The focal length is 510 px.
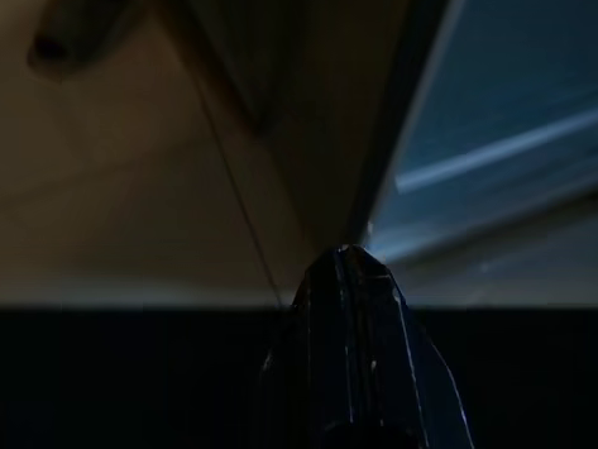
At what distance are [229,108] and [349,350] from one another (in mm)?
715

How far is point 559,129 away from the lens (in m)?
0.483

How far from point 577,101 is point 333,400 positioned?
0.535m

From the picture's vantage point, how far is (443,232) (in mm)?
670

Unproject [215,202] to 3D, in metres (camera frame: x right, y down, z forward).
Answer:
(-0.128, -0.033, 0.792)

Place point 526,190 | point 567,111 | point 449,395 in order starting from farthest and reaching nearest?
point 526,190
point 567,111
point 449,395

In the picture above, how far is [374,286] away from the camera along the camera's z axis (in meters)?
0.080

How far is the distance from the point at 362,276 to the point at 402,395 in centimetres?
2.1

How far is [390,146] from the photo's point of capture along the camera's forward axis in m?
0.363

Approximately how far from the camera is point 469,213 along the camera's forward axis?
26.38 inches

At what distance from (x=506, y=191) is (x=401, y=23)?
1.549ft

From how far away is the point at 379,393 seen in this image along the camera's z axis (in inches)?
2.68

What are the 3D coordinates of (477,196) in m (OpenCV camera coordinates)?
(0.229, -0.036, 0.655)

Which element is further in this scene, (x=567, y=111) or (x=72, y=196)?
(x=72, y=196)

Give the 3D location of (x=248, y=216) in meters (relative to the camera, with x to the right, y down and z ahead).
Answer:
(-0.076, -0.012, 0.780)

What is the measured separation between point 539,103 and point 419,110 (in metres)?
0.244

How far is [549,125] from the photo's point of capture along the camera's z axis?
19.12 inches

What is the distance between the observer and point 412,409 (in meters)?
0.065

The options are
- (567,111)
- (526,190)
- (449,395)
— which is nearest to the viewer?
(449,395)

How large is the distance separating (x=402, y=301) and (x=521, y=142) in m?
0.452

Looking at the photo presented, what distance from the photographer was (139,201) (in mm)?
800

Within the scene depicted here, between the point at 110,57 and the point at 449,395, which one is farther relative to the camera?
the point at 110,57
